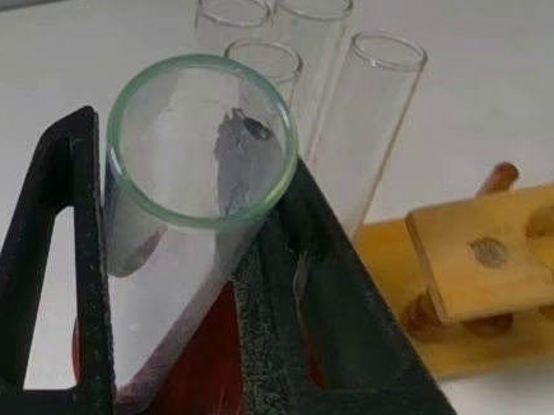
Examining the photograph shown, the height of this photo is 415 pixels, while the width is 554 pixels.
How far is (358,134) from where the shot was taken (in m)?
0.378

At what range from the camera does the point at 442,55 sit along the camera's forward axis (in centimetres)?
40.4

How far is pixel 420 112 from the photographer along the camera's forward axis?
1.276ft

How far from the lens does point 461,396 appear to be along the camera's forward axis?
0.334 m

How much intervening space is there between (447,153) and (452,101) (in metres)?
0.028

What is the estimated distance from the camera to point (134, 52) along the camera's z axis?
0.393 metres

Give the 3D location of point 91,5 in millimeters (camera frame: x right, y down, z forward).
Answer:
(-94, -103, 406)

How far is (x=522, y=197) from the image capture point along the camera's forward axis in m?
0.272

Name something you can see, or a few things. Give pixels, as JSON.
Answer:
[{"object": "clear test tube", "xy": [161, 287]}]

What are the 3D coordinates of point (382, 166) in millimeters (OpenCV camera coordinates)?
(42, -18, 369)

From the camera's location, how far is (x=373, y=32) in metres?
0.398

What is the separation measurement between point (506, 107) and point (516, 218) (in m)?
0.137

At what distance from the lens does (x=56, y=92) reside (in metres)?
0.380
